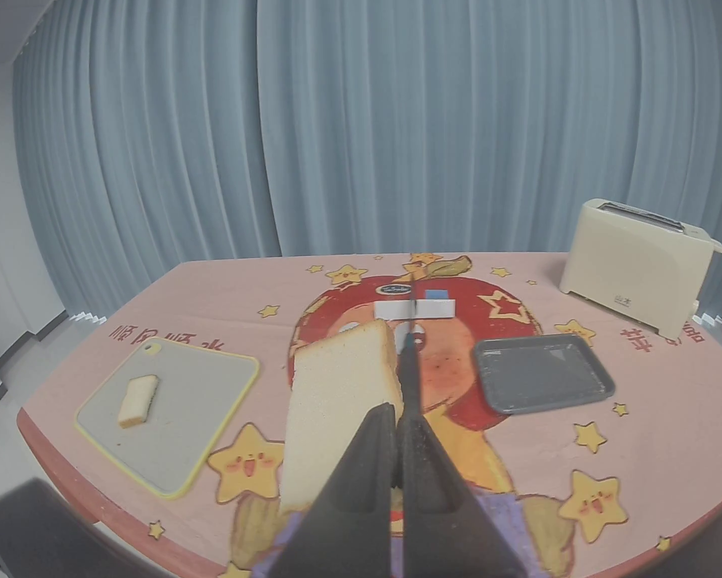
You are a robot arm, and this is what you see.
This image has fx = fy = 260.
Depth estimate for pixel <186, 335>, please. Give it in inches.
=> 15.8
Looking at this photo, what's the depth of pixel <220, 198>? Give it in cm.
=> 109.9
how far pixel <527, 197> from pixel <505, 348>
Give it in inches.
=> 35.4
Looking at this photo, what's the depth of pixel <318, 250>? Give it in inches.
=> 46.2
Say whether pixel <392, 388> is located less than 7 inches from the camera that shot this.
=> yes
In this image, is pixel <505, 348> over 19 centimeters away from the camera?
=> yes
